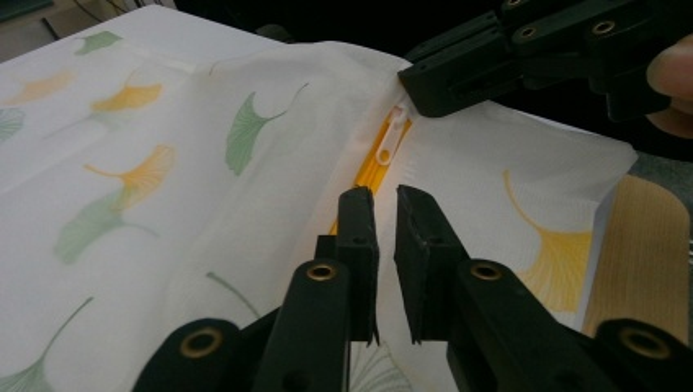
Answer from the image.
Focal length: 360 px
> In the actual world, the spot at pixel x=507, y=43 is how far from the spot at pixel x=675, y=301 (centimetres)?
17.9
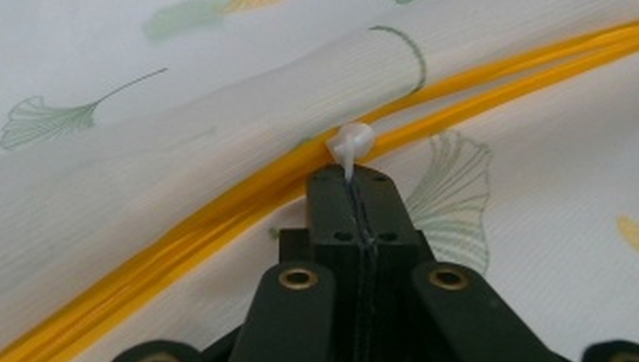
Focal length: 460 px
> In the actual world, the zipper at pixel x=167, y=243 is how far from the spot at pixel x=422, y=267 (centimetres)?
5.2
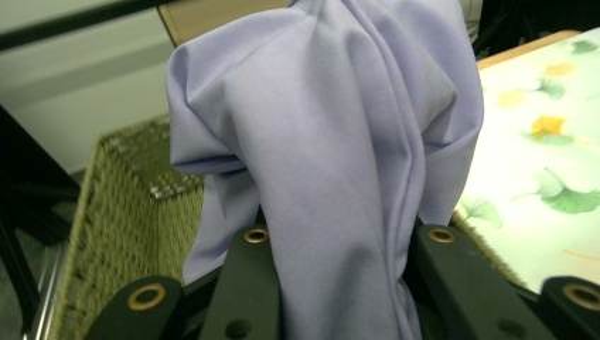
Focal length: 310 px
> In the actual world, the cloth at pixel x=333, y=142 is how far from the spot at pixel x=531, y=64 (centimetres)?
56.4
